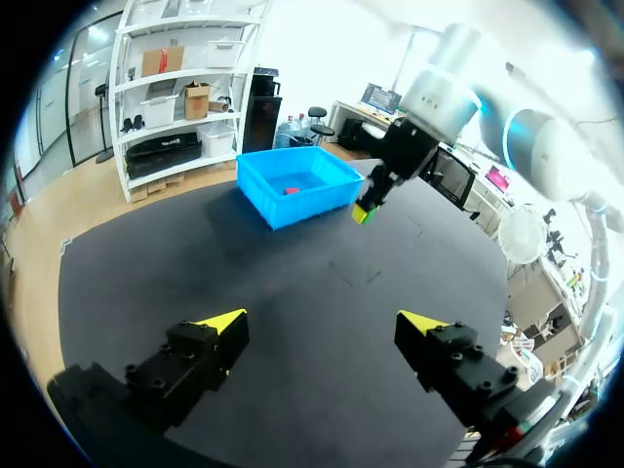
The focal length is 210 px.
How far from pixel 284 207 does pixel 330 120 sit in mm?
2731

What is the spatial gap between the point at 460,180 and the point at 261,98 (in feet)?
6.114

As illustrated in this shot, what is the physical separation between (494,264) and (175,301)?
2.699 feet

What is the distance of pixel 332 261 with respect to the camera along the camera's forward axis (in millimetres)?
334

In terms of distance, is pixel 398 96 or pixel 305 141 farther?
pixel 398 96

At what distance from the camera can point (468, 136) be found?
2.162m

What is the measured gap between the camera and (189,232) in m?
0.294

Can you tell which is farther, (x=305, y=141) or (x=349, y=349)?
(x=305, y=141)

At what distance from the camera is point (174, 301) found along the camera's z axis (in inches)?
8.26

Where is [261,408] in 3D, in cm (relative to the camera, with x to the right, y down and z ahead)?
(-6.4, 18.3, 15.9)

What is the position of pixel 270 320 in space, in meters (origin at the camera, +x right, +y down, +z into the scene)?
(-0.064, 0.103, 0.239)

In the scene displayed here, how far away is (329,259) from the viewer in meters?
0.334

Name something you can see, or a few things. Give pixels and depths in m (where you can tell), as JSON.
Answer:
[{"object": "red cube", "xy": [291, 191]}, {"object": "green cube", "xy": [361, 215], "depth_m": 0.307}, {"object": "box", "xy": [255, 179], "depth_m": 0.328}]

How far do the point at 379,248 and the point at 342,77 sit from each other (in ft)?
9.127

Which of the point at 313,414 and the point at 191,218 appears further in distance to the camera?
the point at 191,218

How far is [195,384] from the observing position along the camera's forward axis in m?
0.046

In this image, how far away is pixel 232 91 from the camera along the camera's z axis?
57.11 inches

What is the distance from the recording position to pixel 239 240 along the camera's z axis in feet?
1.027
